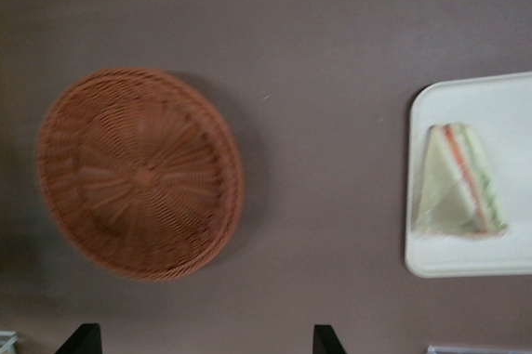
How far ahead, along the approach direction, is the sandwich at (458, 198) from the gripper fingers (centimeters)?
28.8
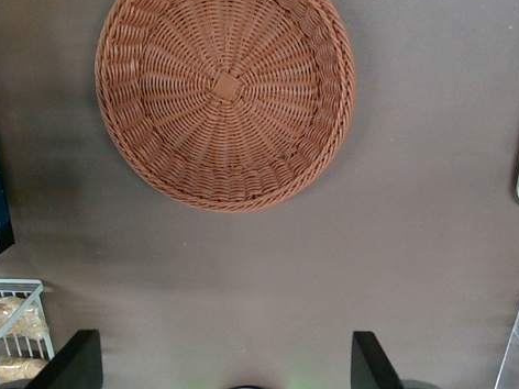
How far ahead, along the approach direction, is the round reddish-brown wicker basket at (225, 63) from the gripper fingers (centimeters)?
37.1
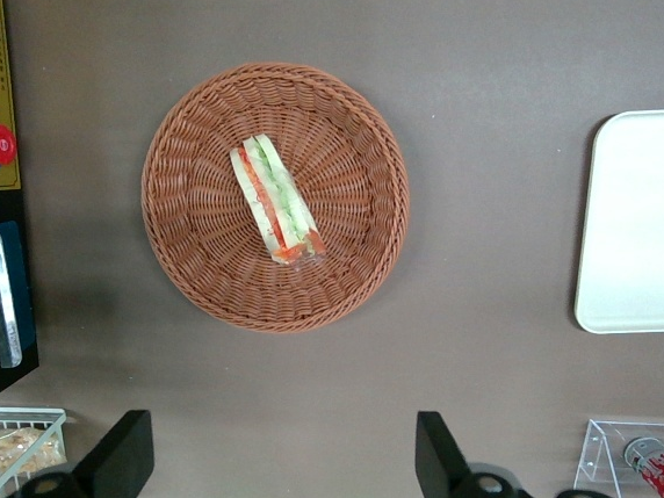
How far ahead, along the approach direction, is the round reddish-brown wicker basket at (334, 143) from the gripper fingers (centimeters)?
37.5
